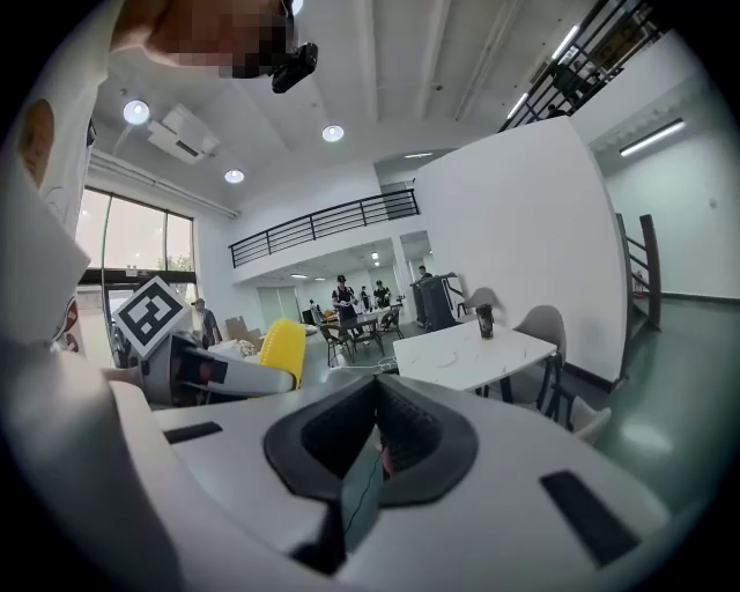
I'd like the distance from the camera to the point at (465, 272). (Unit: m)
2.9 m
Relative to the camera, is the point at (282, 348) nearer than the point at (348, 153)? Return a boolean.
True
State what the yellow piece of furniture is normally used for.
It is normally used for sitting on.
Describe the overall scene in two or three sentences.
This is a wide, fisheye view of a bright indoor space with white walls, a high ceiling and an upper level with dark railings. There are tables and chairs around the room, and several people are in the background. A gripper fills the bottom of the view, and a person with a blurred face is at the top left.
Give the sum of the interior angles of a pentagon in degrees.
540 degrees
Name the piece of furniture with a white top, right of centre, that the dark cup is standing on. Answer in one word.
Table
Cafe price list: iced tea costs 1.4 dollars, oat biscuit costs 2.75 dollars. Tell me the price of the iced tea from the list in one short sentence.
The iced tea costs 1.4 dollars.
